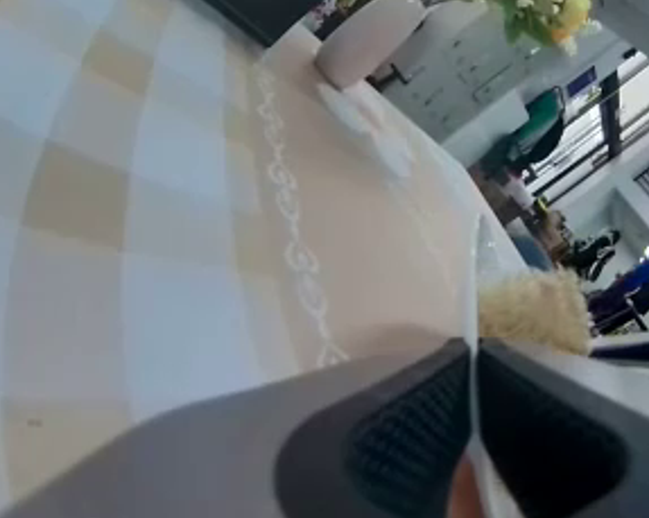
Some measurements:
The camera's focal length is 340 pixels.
1. How far off is the point at 632,209 from the point at 281,46? Give it in m. A rough figure will do.
4.1m.
2. nearer the camera? the point at 451,96 or the point at 281,46
The point at 281,46.
3. How far is the point at 507,188 from where the picture was taken? Give it in m. A rough figure will do.
2.9m.
4. How much further from the camera does the point at 593,44 appear to be than the point at 340,173? Give it in m. A rough figure will do.
1.8m.
5. Depth reading at the point at 448,21? Give it in m. A rough figure will do.
1.9m.
6. Compute the depth of the point at 632,209 in camera coordinates. Give it in m. A rough figure will do.
2.7m.
